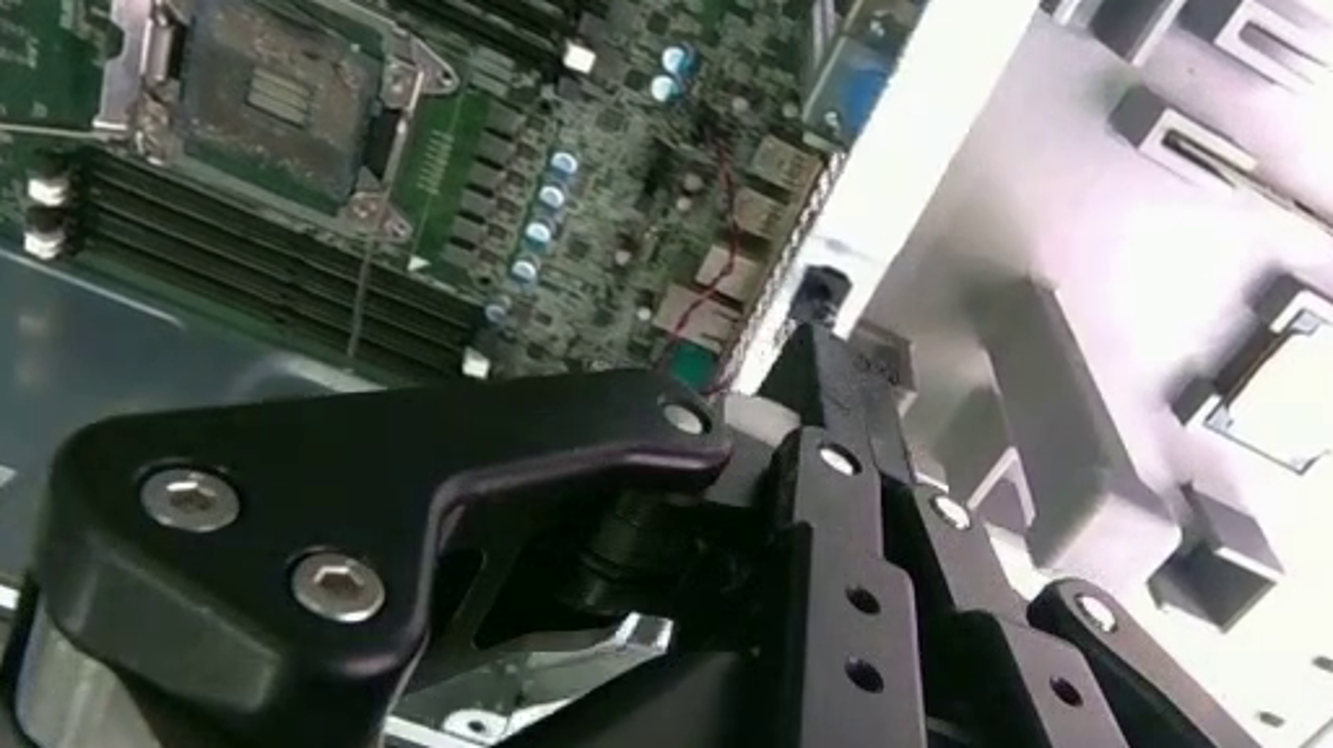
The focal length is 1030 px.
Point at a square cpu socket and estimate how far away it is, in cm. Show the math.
Location: (279, 94)
Opposite edges: (183, 66), (366, 135)
Size in the image = sqrt((366 - 183)^2 + (135 - 66)^2) = 196 px
Actual size: about 5.9 cm
Distance = focal length * actual size / size in the image = 1030 * 5.9 / 196 = 31.0 cm
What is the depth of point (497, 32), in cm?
31.6
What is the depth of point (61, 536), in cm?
6.9
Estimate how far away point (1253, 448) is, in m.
0.387
